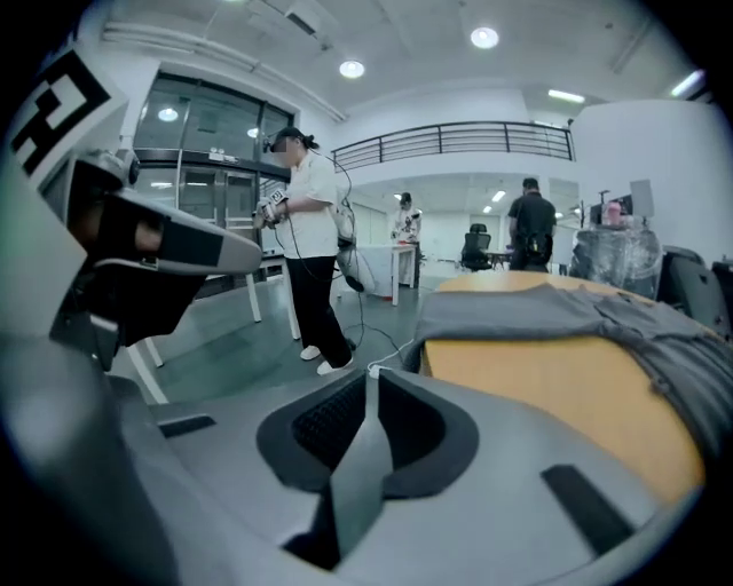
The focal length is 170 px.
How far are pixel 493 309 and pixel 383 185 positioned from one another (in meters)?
5.044

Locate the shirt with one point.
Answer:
[574,308]

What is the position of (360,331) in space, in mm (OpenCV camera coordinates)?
(-86, 432, 1623)

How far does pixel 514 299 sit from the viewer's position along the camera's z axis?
0.248 metres

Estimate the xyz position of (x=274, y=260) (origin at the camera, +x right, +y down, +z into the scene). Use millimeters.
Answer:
(-693, -190, 1163)

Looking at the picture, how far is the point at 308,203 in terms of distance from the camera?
34.04 inches

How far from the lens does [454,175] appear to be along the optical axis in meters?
3.256

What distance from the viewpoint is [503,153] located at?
8.126 feet

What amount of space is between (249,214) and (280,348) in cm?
336.1

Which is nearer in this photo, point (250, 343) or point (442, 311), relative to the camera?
point (442, 311)

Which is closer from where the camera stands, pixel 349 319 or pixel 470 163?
pixel 349 319

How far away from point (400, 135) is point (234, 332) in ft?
16.998

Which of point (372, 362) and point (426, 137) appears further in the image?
point (426, 137)

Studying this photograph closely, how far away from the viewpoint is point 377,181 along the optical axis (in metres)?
4.011

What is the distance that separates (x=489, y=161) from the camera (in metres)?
2.681

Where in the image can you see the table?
(551,378)

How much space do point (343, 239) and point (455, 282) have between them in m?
0.914

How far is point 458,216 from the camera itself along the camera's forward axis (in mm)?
6725

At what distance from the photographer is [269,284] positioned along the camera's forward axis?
351.8cm
